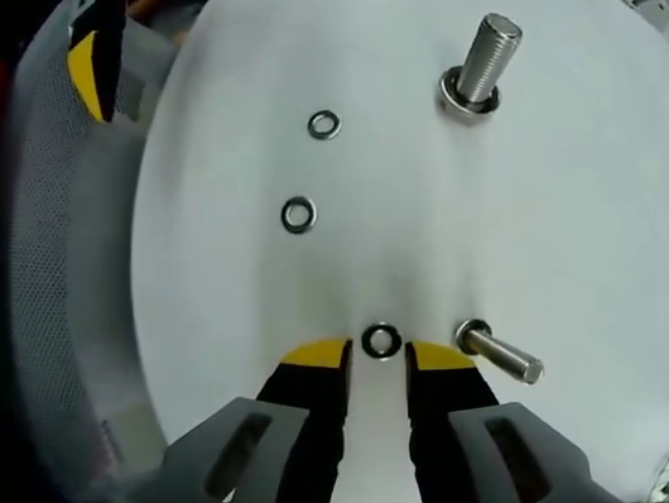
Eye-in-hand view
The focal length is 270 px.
> Along the camera's axes, how far is it from the small washer at (383, 340) to the large upright bolt at (479, 67) in each of left/right, up/down and forward/back?
A) 4.5 cm to the left; 13.1 cm down; 2.0 cm back
B) 4.5 cm to the right; 13.1 cm down; 2.0 cm back
C) 4.5 cm to the left; 13.1 cm up; 2.0 cm back
D) 4.5 cm to the right; 13.1 cm up; 2.0 cm back
D
> Looking at the small upright bolt at (500, 353), would the small washer have to come closer to the camera or go farther from it to end up there?
A) farther
B) closer
B
> With the small washer as the reference, is the small upright bolt at (500, 353) to its left or right in the image?
A) right
B) left
A
> Would a 5 cm gap between the fingers be too small for the small washer?
A) No
B) Yes
A
> In the camera image, is the small upright bolt at (500, 353) up or down from the large upright bolt at (479, 67)?
A) down
B) up
A
